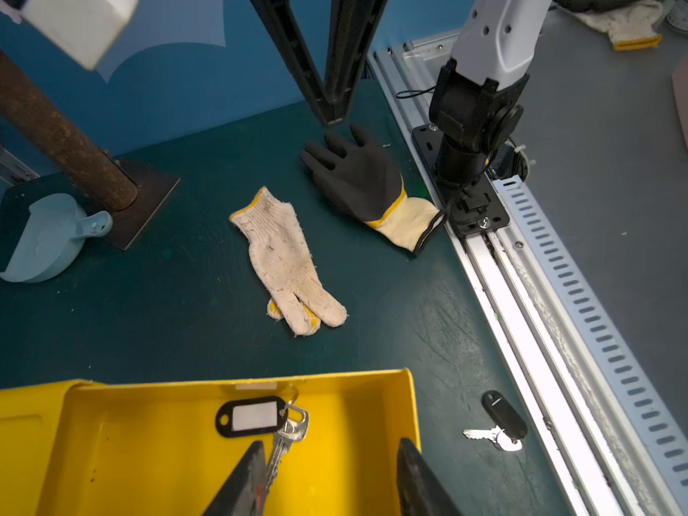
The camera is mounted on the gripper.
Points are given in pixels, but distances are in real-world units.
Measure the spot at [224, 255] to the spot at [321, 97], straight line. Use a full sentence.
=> Between the spot at [224, 255] and the spot at [321, 97], the distance is 12.4 inches.
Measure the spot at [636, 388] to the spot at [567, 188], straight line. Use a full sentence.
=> Between the spot at [636, 388] and the spot at [567, 188], the distance is 9.4 inches.
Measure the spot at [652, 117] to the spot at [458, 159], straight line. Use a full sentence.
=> Between the spot at [652, 117] and the spot at [458, 159], the distance is 13.0 inches.
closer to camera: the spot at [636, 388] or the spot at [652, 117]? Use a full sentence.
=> Of the spot at [636, 388] and the spot at [652, 117], the one in front from the camera's view is the spot at [636, 388].
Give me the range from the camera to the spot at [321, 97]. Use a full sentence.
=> Along the camera's viewing axis, the spot at [321, 97] is 5.7 inches out.
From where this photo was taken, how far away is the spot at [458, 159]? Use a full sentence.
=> The z-distance from the camera to the spot at [458, 159] is 14.7 inches.
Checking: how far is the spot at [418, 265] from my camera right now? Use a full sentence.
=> From where the picture was taken, the spot at [418, 265] is about 15.0 inches away.
